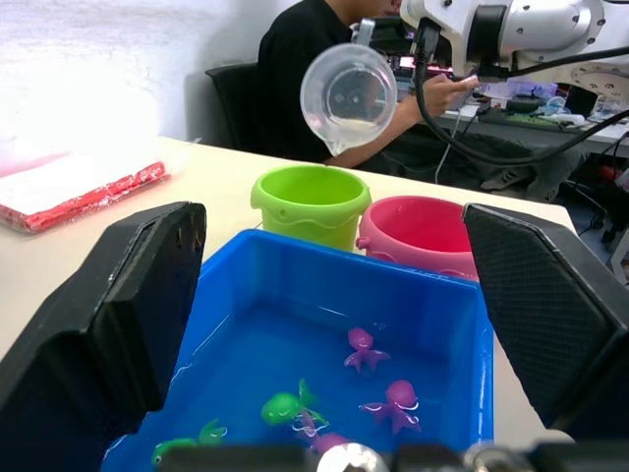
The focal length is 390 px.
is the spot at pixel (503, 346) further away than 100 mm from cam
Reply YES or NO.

NO

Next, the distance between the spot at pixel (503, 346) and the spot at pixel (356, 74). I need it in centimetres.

35.4 cm

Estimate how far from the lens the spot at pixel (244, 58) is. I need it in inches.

42.8 in

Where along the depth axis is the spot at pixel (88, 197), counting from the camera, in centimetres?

50.3 cm

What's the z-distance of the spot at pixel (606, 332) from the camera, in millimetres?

55 mm

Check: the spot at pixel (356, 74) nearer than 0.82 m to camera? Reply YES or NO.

YES

